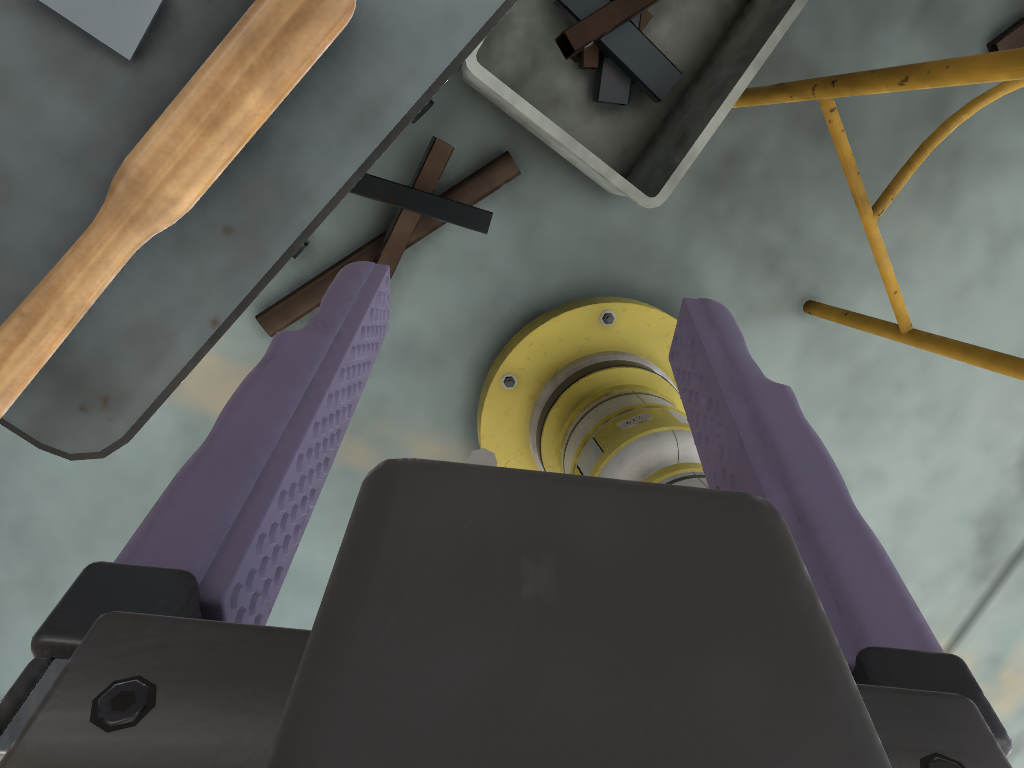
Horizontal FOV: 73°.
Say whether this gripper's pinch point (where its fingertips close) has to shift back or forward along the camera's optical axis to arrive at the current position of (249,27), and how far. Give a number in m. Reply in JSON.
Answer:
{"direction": "forward", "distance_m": 0.110}

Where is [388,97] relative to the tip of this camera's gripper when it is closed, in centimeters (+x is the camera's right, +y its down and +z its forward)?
(-6.3, -11.8, 15.9)

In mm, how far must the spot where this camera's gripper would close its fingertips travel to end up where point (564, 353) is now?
936

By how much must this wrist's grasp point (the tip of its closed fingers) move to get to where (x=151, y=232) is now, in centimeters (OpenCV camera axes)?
(-15.9, -4.7, 12.9)

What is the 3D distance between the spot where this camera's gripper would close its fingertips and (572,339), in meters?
0.933

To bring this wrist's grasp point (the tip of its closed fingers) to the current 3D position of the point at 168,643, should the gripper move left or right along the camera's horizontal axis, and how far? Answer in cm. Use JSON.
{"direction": "left", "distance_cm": 3.5}

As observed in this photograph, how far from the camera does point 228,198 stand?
1.079 feet

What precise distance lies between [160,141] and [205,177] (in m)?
0.021

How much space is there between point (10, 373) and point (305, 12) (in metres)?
0.199

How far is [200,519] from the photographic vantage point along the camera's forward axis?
0.086 meters

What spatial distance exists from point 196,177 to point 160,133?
2.1cm

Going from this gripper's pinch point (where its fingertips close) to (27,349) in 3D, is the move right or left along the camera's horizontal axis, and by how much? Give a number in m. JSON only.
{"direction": "left", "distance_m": 0.215}

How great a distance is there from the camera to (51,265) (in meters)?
0.326

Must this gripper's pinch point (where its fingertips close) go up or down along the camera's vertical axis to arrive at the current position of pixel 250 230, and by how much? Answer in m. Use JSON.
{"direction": "up", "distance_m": 0.057}

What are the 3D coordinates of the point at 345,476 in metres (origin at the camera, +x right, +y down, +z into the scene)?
(-0.278, 0.154, 1.154)

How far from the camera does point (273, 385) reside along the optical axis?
113 mm

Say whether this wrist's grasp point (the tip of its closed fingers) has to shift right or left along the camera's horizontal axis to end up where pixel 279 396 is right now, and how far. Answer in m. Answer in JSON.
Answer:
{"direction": "left", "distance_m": 0.042}

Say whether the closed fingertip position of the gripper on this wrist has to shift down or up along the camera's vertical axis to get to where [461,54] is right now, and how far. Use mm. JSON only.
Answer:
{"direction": "up", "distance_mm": 138}

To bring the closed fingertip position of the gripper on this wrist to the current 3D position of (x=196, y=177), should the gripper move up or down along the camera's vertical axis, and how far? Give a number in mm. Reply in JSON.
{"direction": "up", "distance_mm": 70}

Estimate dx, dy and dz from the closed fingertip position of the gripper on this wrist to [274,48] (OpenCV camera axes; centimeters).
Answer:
(-10.2, -11.9, 11.4)
